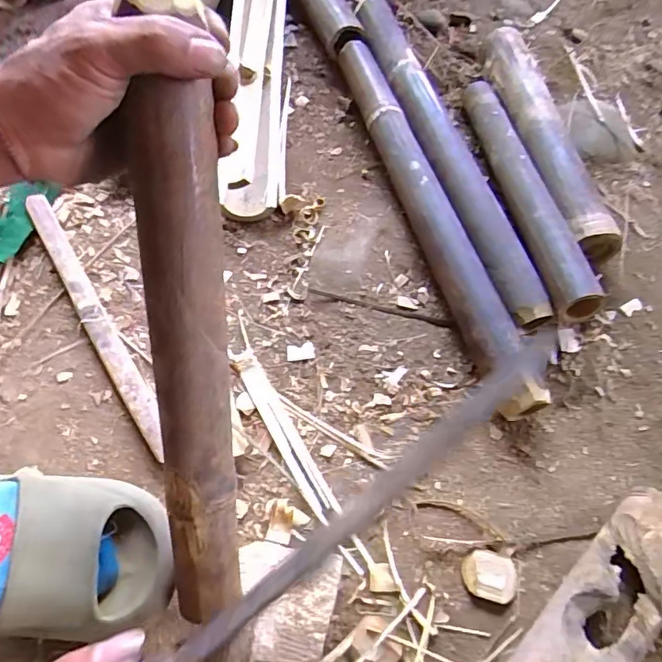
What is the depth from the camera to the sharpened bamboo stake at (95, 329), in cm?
54.5
